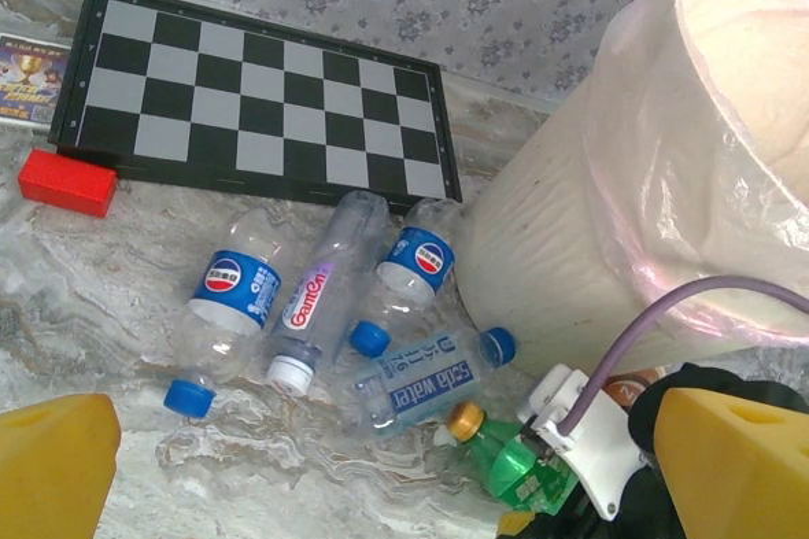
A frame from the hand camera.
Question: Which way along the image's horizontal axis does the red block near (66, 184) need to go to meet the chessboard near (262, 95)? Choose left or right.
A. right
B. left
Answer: A

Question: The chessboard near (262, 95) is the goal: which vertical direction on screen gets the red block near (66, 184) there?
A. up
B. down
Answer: A

